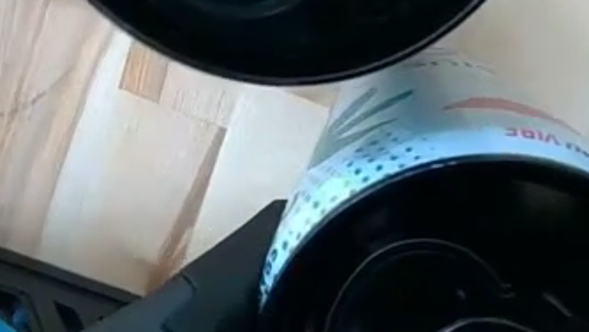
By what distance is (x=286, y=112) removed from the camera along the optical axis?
0.23 m

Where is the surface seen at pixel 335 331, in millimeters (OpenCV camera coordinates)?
(5, 20, 73)

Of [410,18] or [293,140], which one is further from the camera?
[293,140]

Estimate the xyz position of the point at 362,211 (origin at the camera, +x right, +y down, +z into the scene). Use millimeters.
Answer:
(8, 5, 68)

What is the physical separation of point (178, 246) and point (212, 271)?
17.9 centimetres

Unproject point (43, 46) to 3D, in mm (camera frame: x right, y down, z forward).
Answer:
(-94, -46, 232)

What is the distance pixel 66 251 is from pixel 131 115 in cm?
6.8

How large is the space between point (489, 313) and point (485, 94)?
3.9 centimetres

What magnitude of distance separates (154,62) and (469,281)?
0.606ft

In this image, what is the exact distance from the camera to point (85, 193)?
250 mm

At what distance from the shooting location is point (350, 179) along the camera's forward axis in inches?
2.82

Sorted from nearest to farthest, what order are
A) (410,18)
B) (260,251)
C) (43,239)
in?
1. (410,18)
2. (260,251)
3. (43,239)

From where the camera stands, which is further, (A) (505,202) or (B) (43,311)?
(B) (43,311)

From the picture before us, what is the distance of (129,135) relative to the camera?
239 mm

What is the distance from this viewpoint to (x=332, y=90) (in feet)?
0.72

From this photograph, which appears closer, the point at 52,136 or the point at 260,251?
the point at 260,251

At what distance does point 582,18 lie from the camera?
0.645 ft

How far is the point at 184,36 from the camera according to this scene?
0.210ft

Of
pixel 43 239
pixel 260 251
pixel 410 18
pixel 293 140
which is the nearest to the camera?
pixel 410 18

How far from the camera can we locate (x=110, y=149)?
0.24 meters

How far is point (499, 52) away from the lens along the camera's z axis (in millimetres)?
205

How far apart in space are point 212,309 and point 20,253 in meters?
0.22
